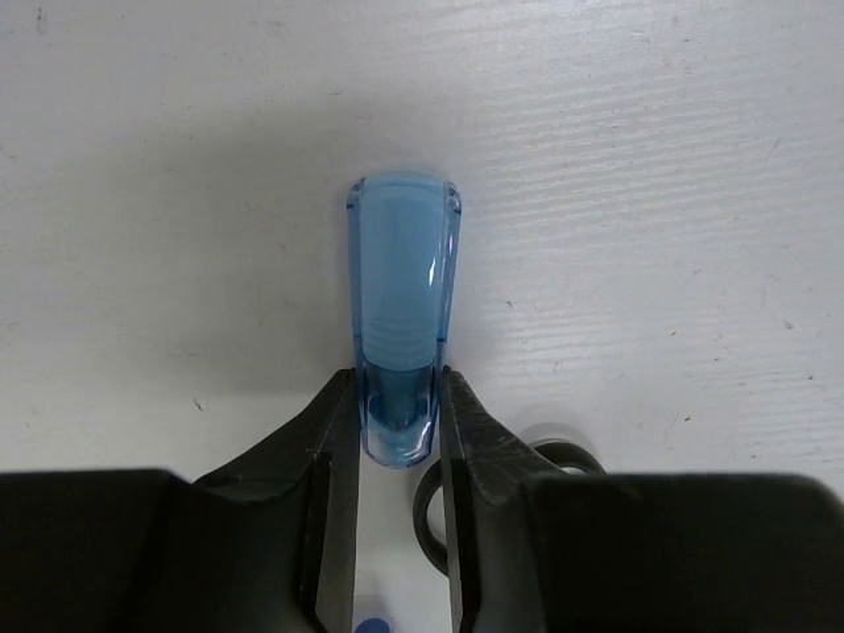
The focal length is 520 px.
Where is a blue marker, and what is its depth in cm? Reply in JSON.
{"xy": [402, 214], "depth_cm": 12.1}
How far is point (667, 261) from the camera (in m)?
0.136
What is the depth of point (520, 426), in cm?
15.7
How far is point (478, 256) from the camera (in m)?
0.134
